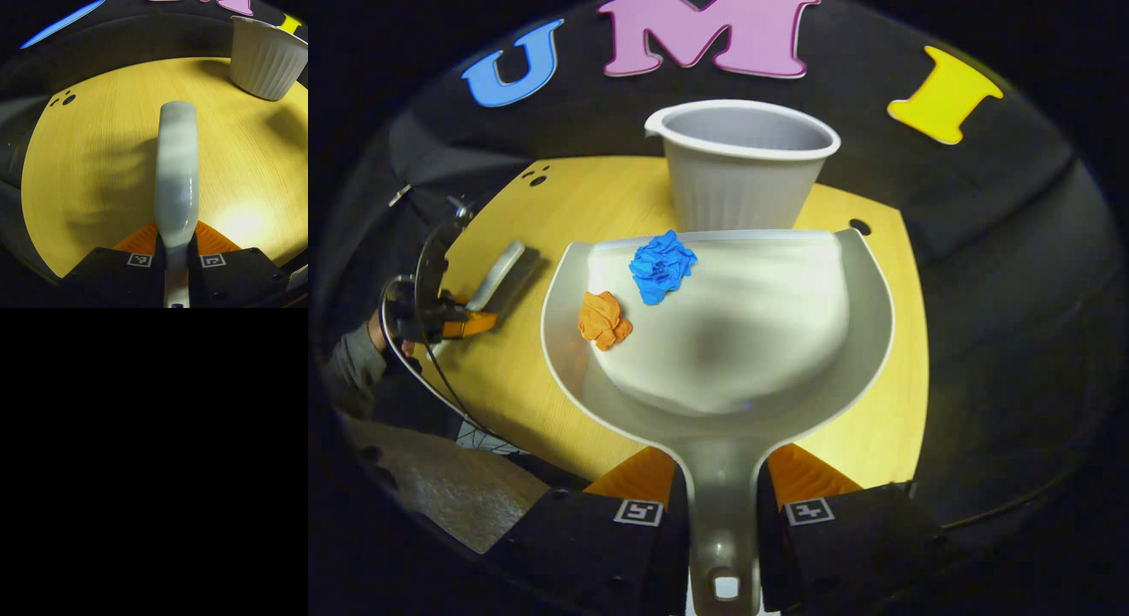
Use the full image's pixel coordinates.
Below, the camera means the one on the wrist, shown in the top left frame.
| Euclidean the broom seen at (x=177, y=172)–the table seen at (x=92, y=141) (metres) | 0.204 |
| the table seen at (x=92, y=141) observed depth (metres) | 0.246 |
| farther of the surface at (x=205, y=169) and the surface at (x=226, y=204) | surface at (x=205, y=169) |
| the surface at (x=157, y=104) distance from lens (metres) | 0.259 |
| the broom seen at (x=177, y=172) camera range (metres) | 0.099 |
